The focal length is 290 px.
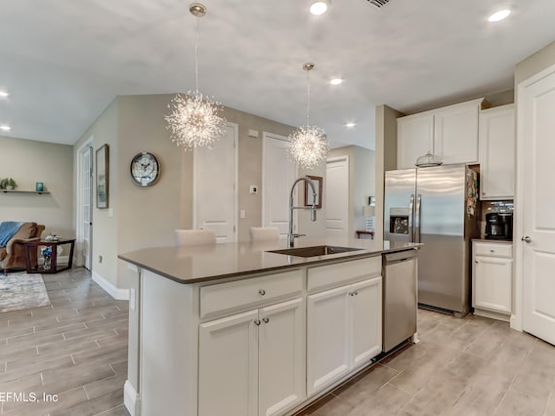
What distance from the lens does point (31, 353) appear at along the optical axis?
7.75ft

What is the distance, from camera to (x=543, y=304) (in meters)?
2.90

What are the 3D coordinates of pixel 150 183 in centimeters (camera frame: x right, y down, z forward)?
(-169, -33, 384)

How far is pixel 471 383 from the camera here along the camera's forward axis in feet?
7.00

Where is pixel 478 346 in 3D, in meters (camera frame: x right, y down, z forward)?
(1.82, 1.26, 2.77)

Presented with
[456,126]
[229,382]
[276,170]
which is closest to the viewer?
[229,382]

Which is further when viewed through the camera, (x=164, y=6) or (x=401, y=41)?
(x=401, y=41)

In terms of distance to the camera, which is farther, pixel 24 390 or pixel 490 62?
pixel 490 62

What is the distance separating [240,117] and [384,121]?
213cm

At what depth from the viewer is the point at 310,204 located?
5984 millimetres

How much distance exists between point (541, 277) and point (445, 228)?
98 cm

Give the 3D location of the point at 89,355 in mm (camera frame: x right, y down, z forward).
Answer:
(-1548, 1217, 2346)

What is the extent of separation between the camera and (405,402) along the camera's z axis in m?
1.88

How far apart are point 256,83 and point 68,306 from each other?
11.9 ft

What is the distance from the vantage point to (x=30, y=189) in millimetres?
6331

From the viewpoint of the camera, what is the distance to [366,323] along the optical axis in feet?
7.20

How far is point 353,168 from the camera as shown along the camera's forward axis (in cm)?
740

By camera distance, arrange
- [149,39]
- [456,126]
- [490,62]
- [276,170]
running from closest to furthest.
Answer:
1. [149,39]
2. [490,62]
3. [456,126]
4. [276,170]

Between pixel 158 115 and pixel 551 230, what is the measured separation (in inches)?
177

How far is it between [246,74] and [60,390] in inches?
129

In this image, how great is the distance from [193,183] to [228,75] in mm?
1478

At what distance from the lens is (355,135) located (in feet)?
20.2

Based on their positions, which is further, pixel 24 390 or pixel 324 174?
pixel 324 174
